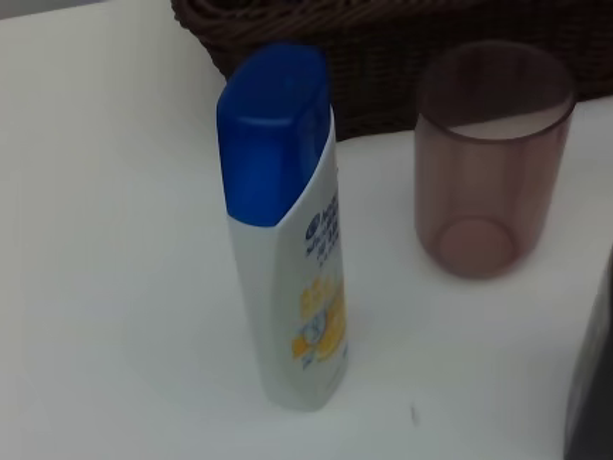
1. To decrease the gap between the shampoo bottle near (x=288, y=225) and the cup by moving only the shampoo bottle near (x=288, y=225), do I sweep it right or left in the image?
Right
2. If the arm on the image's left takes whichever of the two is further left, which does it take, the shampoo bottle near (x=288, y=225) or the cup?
The shampoo bottle
